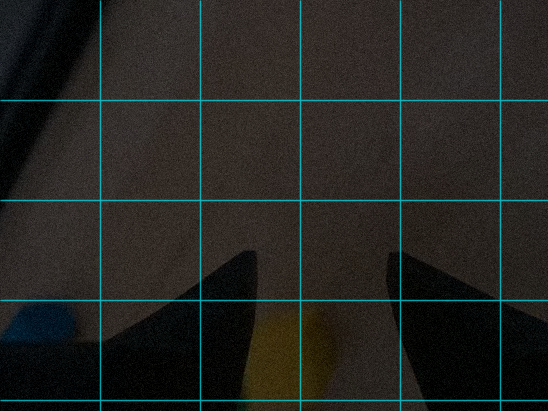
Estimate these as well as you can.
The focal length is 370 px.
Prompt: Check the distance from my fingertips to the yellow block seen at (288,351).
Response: approx. 0.048 m

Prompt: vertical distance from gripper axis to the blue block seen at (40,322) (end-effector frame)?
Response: down: 0.067 m

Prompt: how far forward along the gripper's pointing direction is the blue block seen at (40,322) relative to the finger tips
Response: approx. 0.065 m

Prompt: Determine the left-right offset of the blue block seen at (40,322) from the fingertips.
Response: left: 0.142 m

